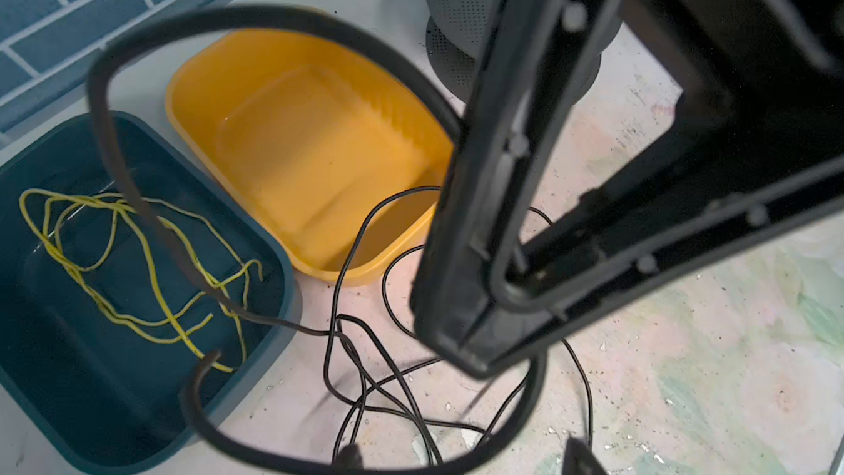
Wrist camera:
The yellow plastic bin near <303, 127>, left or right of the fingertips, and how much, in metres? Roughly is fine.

left 0.15

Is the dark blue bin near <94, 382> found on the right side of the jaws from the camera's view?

No.

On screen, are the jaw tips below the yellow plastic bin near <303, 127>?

Yes.

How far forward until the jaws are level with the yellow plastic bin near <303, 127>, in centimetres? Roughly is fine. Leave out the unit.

35

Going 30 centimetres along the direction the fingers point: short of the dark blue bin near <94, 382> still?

No.

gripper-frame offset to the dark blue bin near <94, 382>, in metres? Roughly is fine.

left 0.27, down 0.16, forward 0.17

